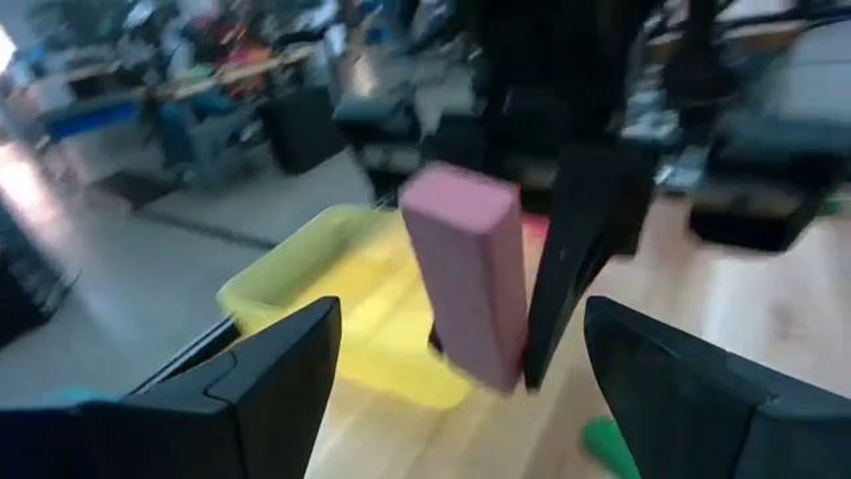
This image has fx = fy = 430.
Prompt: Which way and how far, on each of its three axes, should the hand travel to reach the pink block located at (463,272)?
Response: Left: 0.2 cm / up: 1.3 cm / forward: 0.1 cm

